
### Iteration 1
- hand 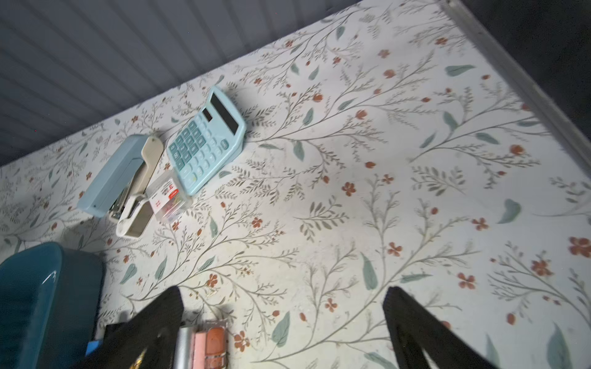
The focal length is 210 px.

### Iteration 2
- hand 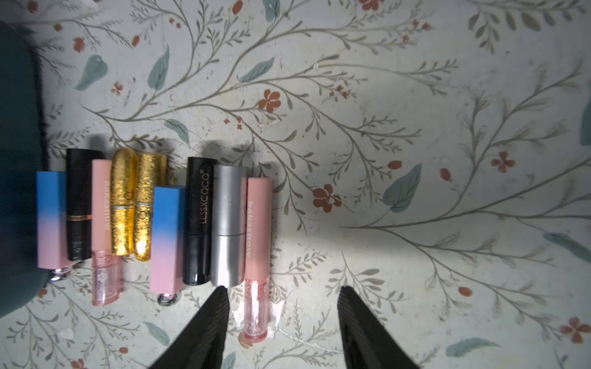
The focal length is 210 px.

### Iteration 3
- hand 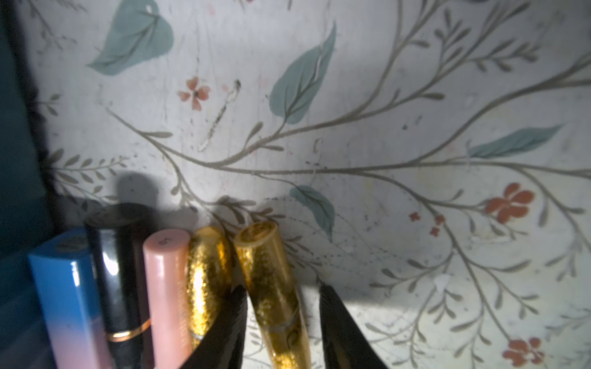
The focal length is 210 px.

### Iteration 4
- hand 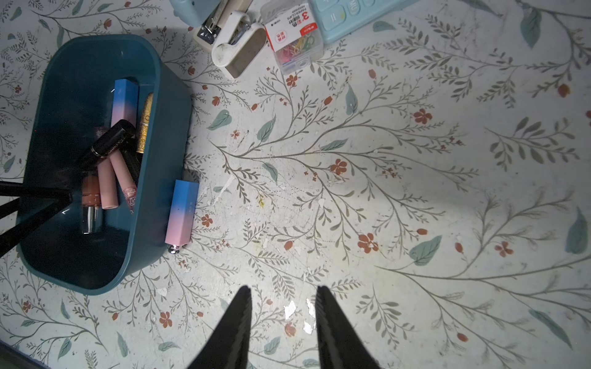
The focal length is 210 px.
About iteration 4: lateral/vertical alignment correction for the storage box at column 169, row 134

left: 126mm, then up: 30mm

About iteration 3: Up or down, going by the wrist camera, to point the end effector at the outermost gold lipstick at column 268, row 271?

up

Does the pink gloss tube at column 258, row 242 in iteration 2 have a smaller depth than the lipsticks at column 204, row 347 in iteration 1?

yes

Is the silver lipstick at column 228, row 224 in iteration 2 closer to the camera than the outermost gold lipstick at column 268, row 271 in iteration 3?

no

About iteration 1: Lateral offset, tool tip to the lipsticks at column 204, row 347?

left: 93mm

